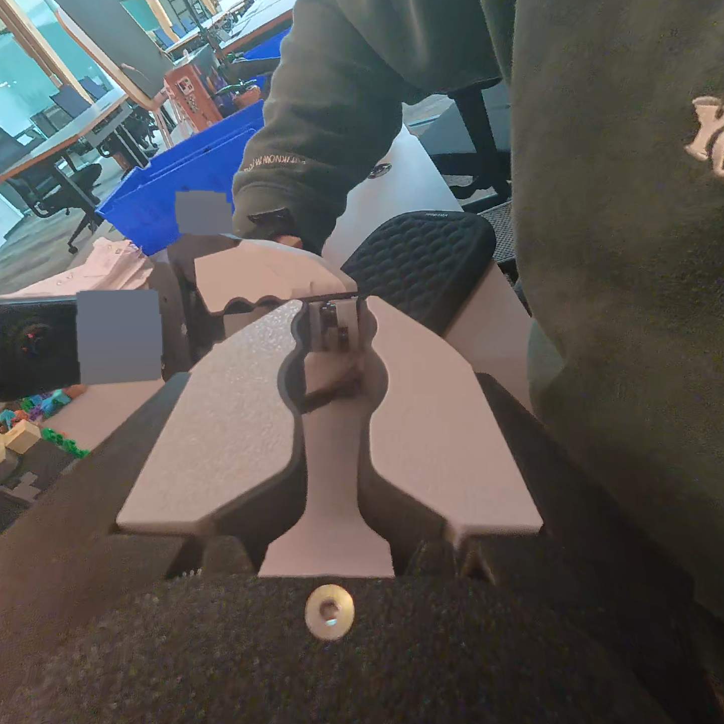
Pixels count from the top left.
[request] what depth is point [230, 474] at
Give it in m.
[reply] 0.070 meters
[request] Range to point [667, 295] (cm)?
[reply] 14.3 centimeters
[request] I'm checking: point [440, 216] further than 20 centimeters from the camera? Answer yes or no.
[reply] yes
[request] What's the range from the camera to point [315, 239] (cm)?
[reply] 31.6 centimeters
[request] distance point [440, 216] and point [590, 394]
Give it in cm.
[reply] 23.6 centimeters
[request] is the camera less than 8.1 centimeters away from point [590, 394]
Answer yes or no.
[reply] no
